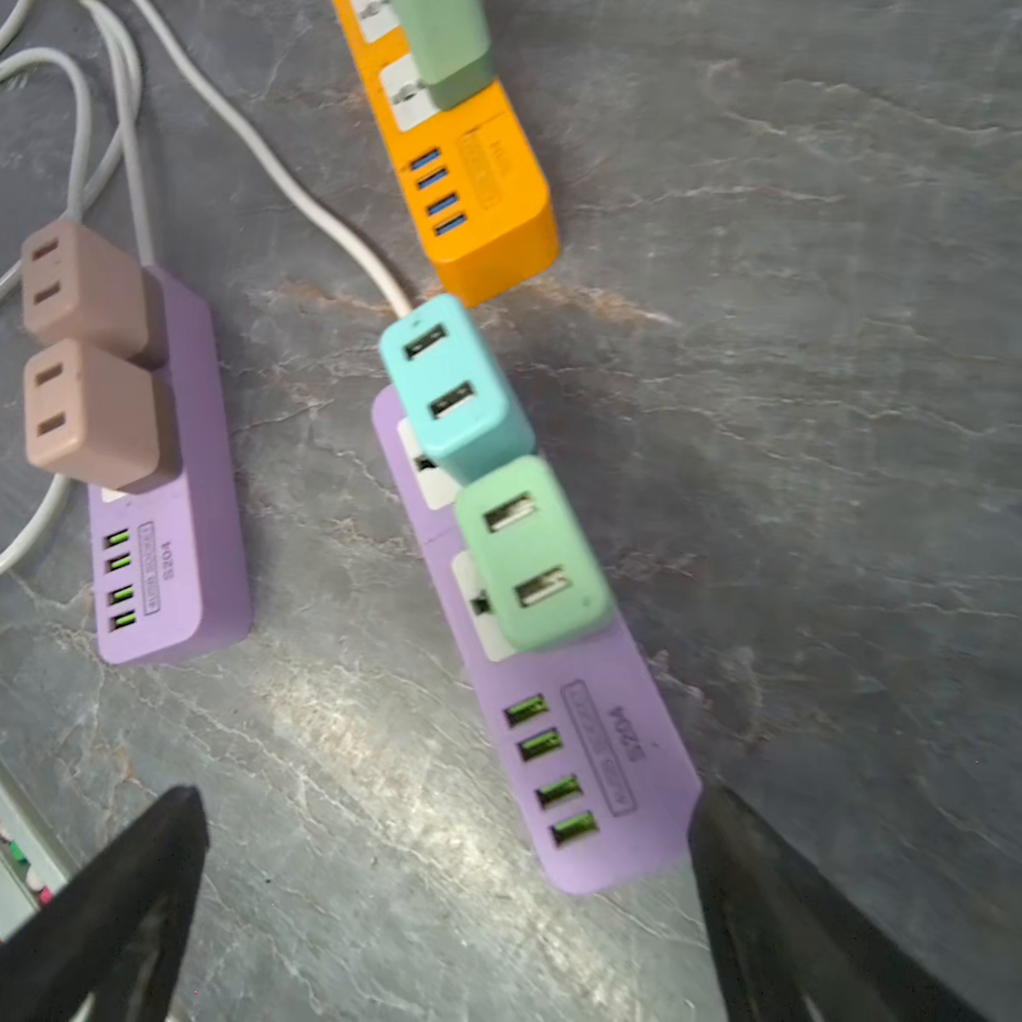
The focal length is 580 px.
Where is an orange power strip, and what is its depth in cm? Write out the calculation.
Position in the image: (462, 154)
Edge pixels: (391, 158), (513, 110)
Apparent size = √((513 - 391)² + (158 - 110)²) = 131 px
Actual size ≈ 4.9 cm
Distance = focal length × actual size / apparent size = 580 × 4.9 / 131 = 21.7 cm
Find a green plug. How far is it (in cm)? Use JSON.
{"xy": [439, 37], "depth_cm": 19.7}
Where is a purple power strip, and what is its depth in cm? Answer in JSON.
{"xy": [184, 577], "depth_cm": 21.6}
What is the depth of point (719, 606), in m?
0.188
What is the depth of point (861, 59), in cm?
21.1
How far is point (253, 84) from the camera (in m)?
0.307
